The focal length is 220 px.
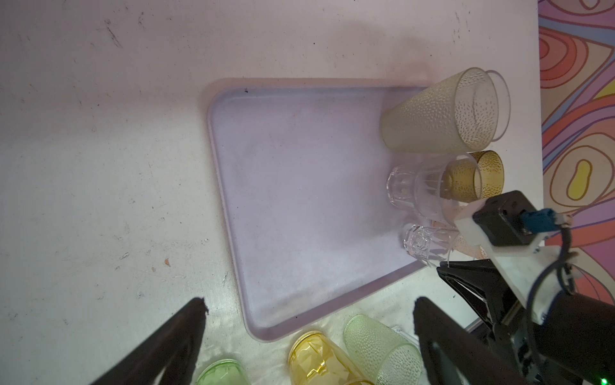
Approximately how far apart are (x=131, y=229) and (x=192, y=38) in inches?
7.13

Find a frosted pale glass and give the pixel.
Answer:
[439,113]

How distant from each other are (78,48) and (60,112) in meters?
0.052

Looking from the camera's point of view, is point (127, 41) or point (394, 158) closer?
point (127, 41)

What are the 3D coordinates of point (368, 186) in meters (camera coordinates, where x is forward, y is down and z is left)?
(0.310, -0.003, -0.086)

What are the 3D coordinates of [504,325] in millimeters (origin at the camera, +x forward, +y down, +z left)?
(186, 110, -170)

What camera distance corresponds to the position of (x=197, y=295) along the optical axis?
0.741 ft

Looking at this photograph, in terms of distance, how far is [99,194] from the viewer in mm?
189

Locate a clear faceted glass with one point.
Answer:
(423, 244)

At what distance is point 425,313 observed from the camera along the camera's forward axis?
88mm

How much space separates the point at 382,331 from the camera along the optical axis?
0.272 meters

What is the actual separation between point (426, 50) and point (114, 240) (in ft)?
1.551

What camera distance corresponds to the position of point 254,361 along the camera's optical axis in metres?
0.256

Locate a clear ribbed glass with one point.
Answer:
[415,190]

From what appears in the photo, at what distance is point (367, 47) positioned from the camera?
29.9cm

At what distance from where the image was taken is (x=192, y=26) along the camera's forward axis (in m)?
0.211

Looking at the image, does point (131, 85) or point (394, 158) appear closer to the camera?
point (131, 85)

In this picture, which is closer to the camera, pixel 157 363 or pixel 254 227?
pixel 157 363

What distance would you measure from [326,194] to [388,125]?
125mm

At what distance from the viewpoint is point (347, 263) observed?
0.302 metres
